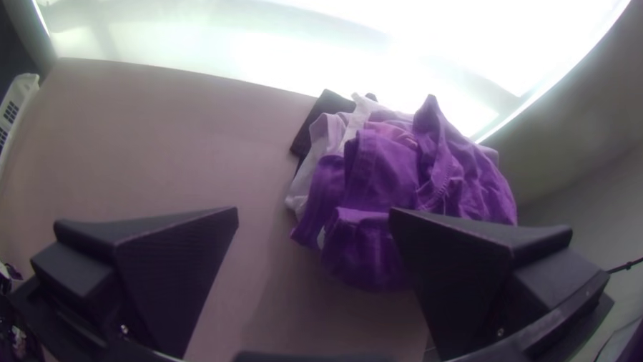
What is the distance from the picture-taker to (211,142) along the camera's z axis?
42.8cm

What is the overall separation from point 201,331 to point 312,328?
7.38 inches

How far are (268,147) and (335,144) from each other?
0.143 metres

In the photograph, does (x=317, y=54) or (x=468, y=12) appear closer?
(x=468, y=12)

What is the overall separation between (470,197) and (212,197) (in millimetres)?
401

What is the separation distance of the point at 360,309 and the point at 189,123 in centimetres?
47.6

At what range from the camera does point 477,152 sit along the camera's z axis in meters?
0.311

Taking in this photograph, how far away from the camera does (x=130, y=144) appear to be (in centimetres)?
38.5

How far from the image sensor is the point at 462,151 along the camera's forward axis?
0.921 ft

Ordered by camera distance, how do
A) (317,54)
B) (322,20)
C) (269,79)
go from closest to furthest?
1. (322,20)
2. (317,54)
3. (269,79)

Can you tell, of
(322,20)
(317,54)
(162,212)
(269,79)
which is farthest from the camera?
(269,79)

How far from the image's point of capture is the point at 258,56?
21.51 inches

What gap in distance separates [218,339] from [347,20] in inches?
25.75

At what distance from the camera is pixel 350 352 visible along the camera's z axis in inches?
14.23

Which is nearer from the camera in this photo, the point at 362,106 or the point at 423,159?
the point at 423,159

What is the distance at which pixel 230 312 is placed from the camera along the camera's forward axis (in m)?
0.345

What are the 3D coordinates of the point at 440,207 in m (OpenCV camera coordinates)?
(0.130, 0.032, 0.247)

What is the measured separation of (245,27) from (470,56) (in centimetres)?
53.9

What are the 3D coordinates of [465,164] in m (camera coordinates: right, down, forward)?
(0.187, -0.016, 0.280)

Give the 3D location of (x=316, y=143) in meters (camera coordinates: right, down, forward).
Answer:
(-0.008, -0.064, 0.415)

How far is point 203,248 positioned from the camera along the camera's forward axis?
0.077m

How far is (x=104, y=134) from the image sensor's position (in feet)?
1.221

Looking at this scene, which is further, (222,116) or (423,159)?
(222,116)
